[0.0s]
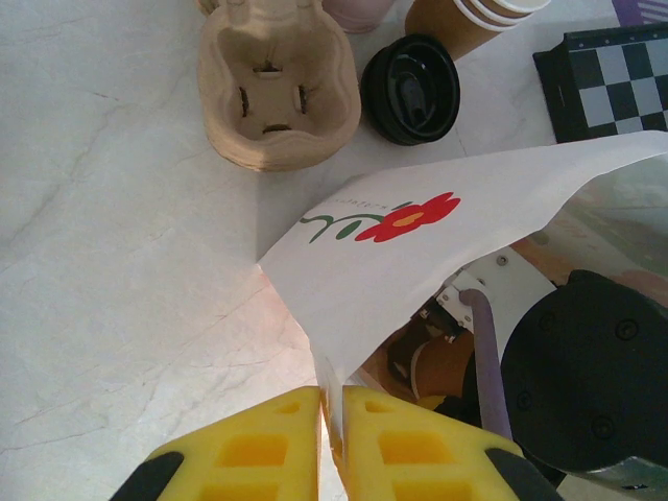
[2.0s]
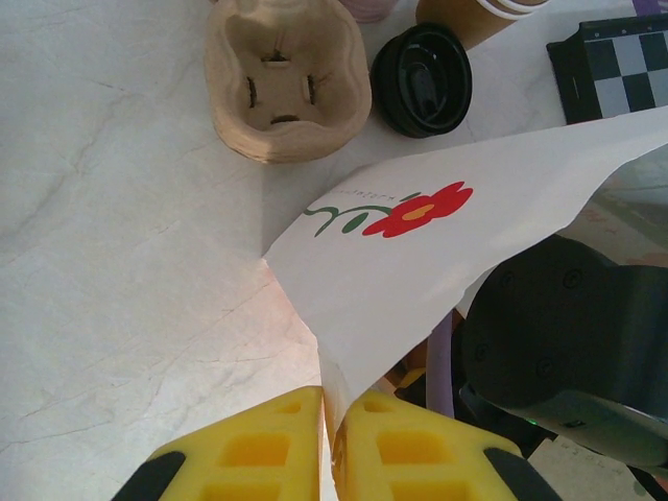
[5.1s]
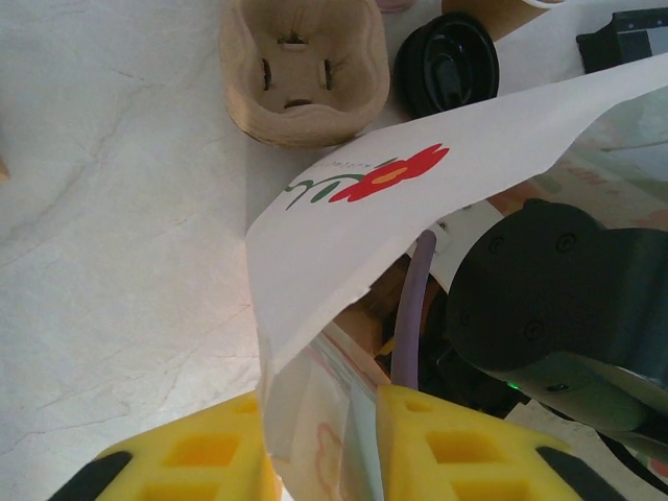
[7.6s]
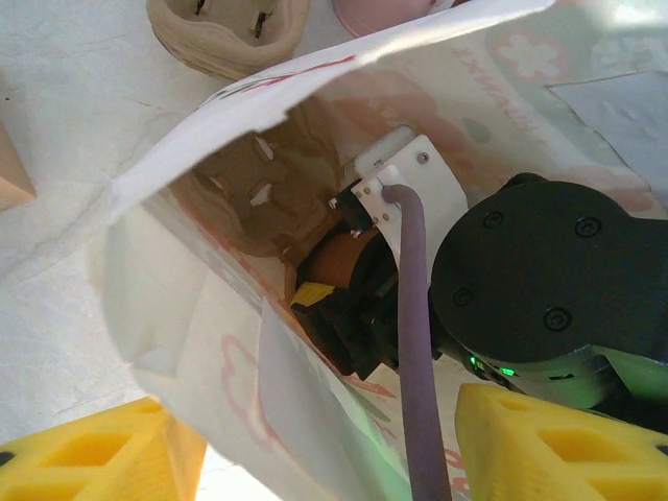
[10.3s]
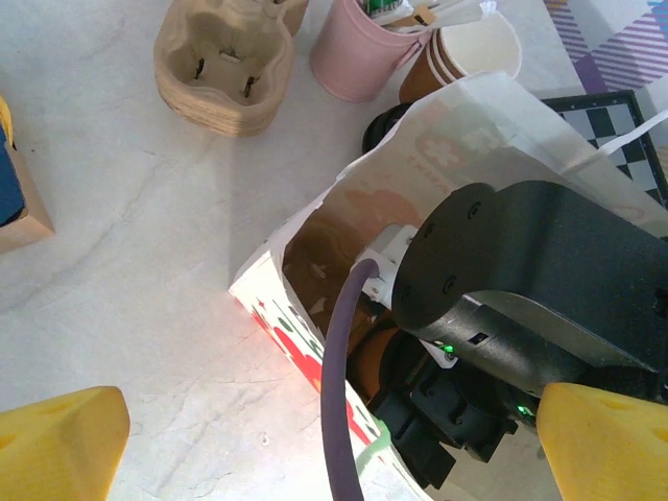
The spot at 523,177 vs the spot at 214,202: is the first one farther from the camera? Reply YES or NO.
NO
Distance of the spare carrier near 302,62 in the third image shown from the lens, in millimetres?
about 292mm
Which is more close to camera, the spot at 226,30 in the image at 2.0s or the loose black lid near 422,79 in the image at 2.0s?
the spot at 226,30 in the image at 2.0s
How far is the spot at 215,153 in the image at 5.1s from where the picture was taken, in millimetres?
about 316mm
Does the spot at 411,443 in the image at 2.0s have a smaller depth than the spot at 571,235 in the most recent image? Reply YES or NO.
YES
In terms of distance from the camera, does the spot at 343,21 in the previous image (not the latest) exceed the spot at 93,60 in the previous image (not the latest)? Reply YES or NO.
YES
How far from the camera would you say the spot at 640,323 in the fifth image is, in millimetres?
about 111mm
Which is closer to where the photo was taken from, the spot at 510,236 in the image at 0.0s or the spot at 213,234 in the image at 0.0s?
the spot at 510,236 in the image at 0.0s
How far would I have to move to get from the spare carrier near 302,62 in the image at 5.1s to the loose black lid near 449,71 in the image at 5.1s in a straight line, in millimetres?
about 136mm
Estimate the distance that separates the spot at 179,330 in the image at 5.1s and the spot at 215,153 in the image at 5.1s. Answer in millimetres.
about 136mm
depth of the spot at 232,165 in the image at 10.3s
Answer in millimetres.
about 403mm
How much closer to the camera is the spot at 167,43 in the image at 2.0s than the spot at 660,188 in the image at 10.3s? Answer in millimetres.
218mm
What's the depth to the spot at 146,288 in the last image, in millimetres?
about 358mm
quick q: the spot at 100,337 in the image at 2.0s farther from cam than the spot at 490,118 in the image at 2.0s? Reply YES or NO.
NO
